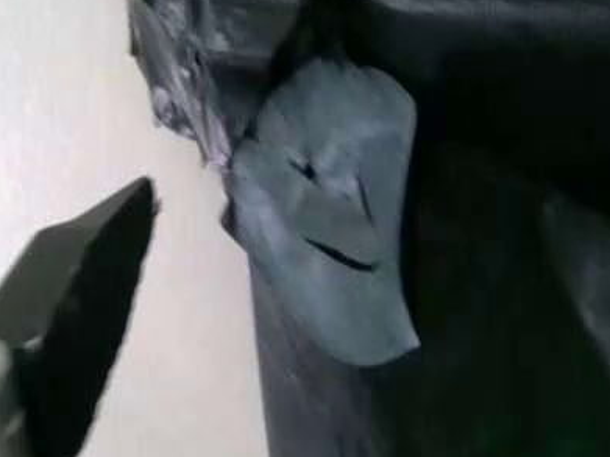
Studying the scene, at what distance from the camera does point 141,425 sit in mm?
395

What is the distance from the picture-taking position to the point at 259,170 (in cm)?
13.8

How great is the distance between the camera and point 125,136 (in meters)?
0.239

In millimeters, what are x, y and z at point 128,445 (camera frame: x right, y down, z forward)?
(-149, 136, 426)

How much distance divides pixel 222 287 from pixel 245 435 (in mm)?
105

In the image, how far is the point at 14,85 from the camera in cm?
25.5

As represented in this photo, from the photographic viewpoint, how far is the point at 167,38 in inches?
5.63

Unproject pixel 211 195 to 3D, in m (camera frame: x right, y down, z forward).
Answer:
(-0.044, -0.011, 0.232)

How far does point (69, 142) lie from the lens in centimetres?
26.0

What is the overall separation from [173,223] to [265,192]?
13.0cm

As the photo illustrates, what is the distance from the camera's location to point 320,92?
13.4 centimetres

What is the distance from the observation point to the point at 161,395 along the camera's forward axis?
0.355 meters

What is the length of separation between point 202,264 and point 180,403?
12.0cm

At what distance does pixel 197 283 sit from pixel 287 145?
152 mm

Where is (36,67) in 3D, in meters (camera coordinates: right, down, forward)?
(-0.132, -0.059, 0.241)

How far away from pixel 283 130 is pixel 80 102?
149 millimetres

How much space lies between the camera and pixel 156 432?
390mm

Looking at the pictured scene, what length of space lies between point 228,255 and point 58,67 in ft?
0.346

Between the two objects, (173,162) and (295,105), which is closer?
(295,105)

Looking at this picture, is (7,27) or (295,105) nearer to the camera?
(295,105)
